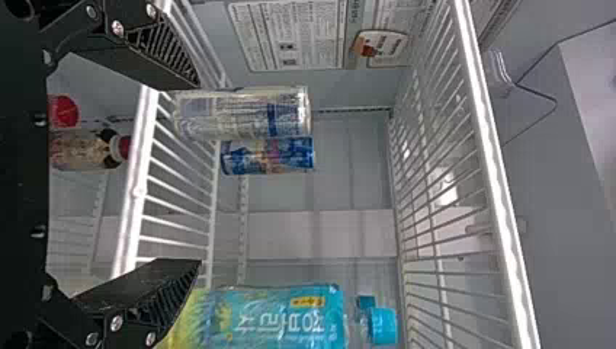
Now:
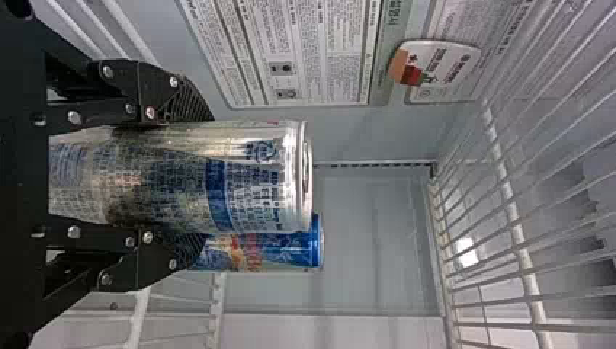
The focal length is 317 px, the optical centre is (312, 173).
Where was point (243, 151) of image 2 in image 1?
[280, 97]
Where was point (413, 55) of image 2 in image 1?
[367, 39]
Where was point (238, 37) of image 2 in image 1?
[261, 29]
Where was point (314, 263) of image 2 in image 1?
[310, 165]
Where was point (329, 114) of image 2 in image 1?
[317, 75]
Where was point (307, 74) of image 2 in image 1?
[303, 50]
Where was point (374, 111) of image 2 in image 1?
[347, 72]
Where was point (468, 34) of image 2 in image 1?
[399, 27]
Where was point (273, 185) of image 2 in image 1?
[295, 114]
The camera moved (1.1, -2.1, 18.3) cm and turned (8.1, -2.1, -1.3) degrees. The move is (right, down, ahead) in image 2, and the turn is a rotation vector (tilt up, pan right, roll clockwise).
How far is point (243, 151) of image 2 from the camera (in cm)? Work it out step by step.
In image 1: (280, 97)
Lens distortion: small
With the camera's turn undone = (280, 97) rotated by (-8.1, 2.1, 1.3) degrees = (294, 143)
Parallax in x = 294 - 243 = 51 px
Pixels from centre = 294 - 312 = -18 px
Depth = (focal length * move right - pixels from centre * move ahead) / parallax = (317 * 1.1 - (-18) * 18.3) / 51 = (348.7 - (-329.4)) / 51 = 678.1 / 51 = 13.3 cm
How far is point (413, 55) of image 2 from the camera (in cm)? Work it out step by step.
In image 1: (367, 39)
Lens distortion: small
With the camera's turn undone = (367, 39) rotated by (-8.1, 2.1, 1.3) degrees = (379, 90)
Parallax in y = 90 - 55 = 35 px
Pixels from centre = 90 - 173 = -83 px
Depth = (focal length * move down - pixels from centre * move ahead) / parallax = (317 * (-2.1) - (-83) * 18.3) / 35 = (-665.7 - (-1518.9)) / 35 = 853.2 / 35 = 24.4 cm
